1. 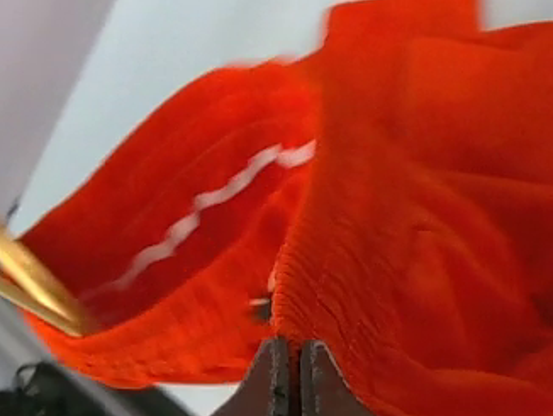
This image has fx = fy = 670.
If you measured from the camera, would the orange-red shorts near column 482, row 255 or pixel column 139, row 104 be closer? the orange-red shorts near column 482, row 255
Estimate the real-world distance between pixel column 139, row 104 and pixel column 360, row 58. about 24.7 centimeters
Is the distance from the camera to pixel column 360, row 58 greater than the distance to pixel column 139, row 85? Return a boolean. false
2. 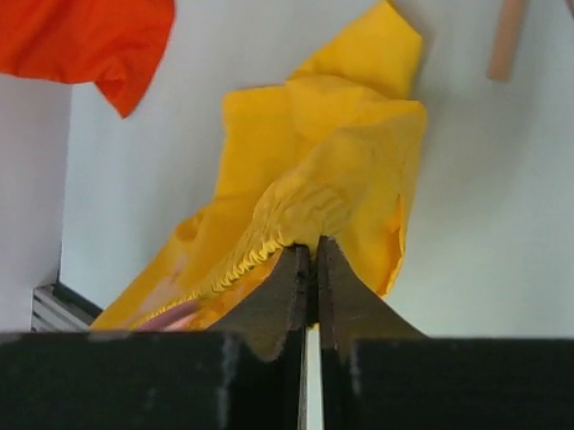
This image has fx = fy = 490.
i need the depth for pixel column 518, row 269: about 37.3 centimeters
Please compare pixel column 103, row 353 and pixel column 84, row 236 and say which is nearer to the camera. pixel column 103, row 353
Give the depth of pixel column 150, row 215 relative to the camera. about 65.1 centimeters
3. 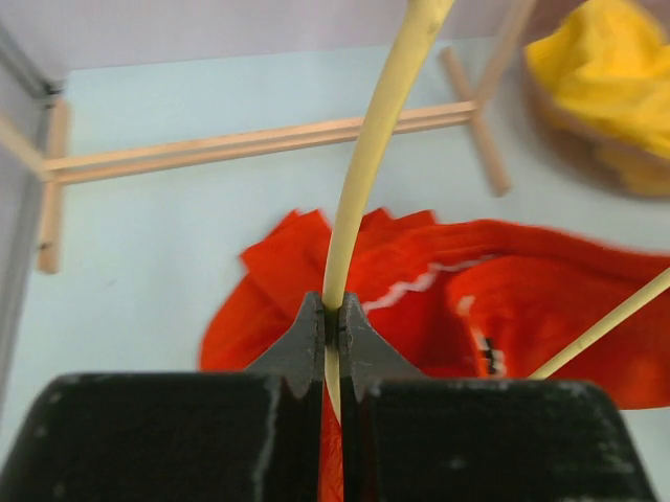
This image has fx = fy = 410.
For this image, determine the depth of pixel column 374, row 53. about 67.2 centimeters
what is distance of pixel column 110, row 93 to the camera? about 62.7 centimeters
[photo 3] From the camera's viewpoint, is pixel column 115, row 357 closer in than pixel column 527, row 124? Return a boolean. true
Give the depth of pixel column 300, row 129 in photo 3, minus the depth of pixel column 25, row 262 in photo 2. -27.1 centimeters
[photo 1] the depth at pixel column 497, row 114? about 43.0 centimeters
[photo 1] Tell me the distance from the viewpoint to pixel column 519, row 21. about 46.9 centimeters
